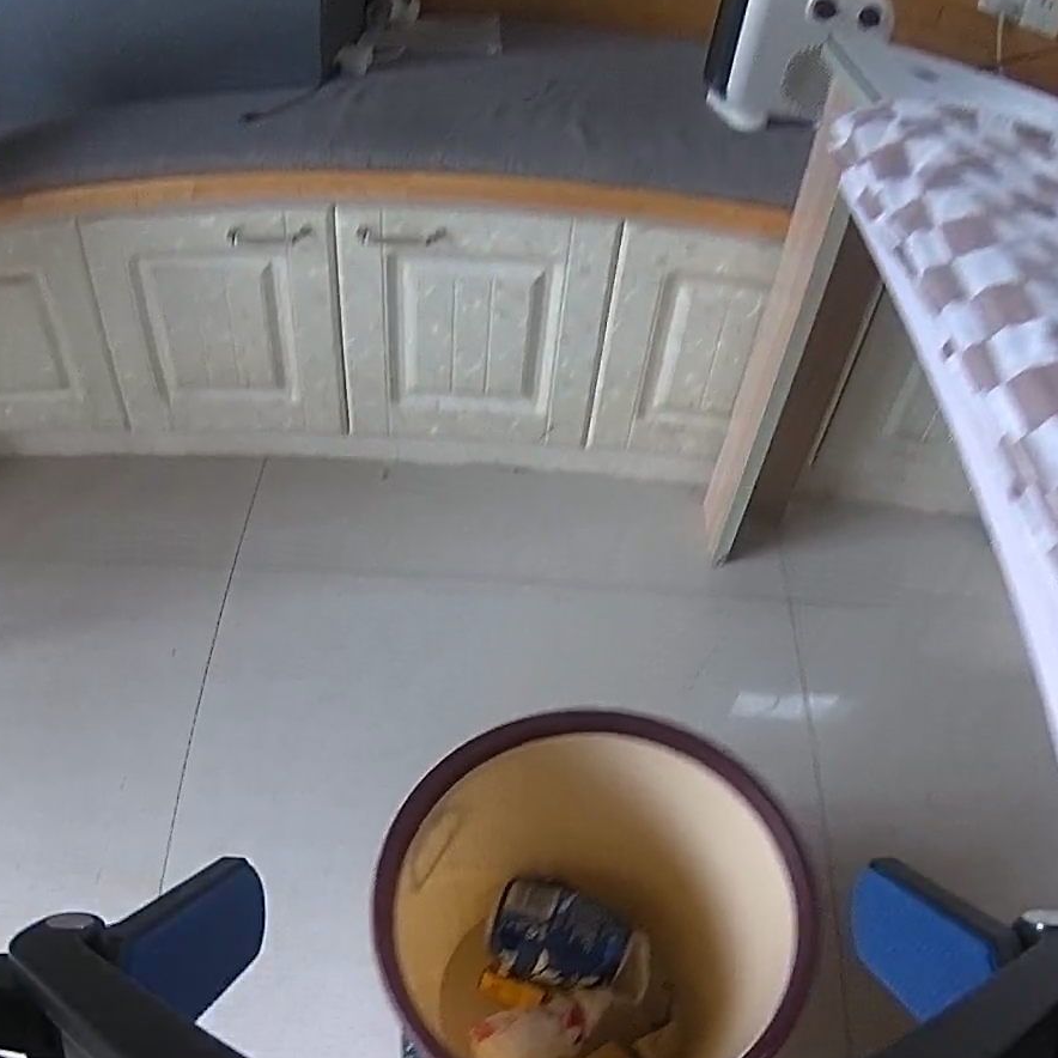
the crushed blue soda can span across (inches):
4.0
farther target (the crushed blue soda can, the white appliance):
white appliance
